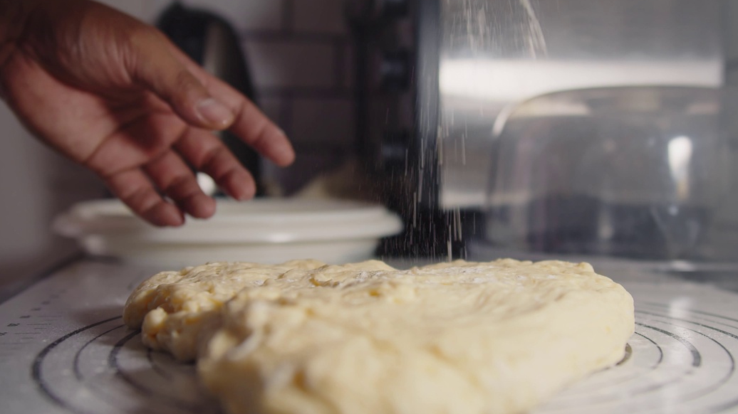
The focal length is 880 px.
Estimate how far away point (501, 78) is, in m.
0.680
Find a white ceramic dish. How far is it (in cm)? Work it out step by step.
Location: (234, 232)
Edge pixels: (56, 232), (400, 229)
Size in pixels = √((400 − 56)² + (232 − 229)²) = 344 px
True size ≈ 23.9 cm
Distance = focal length × true size ÷ size in pixels = 880 × 23.9 ÷ 344 = 61.1 cm
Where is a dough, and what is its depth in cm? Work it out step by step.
Location: (383, 339)
Edge pixels: (128, 325), (631, 332)
Size in pixels = √((631 − 128)² + (332 − 325)²) = 503 px
True size ≈ 20.2 cm
Distance = focal length × true size ÷ size in pixels = 880 × 20.2 ÷ 503 = 35.3 cm
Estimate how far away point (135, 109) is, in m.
0.665
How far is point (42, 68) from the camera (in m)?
0.612
